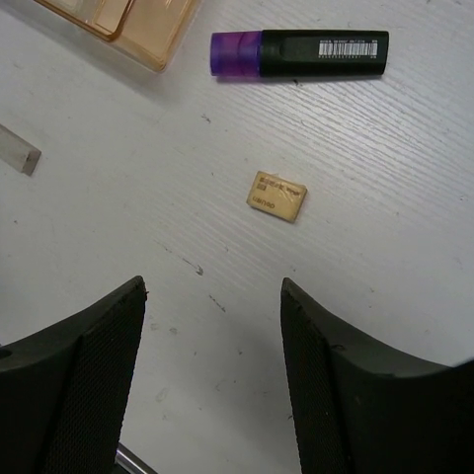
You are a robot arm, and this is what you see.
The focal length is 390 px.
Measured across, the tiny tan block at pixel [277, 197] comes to 2.3 cm.
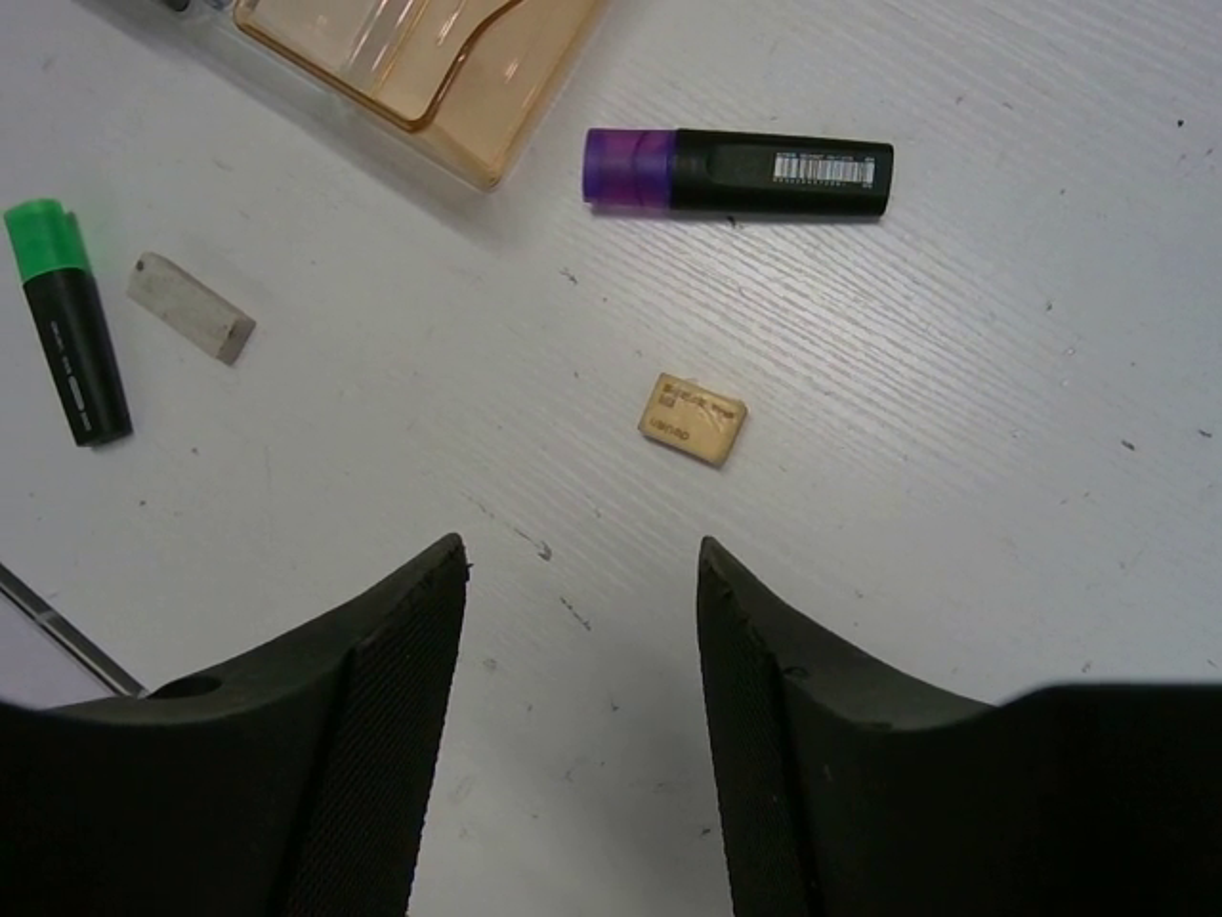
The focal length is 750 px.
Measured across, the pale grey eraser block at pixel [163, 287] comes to 2.1 cm.
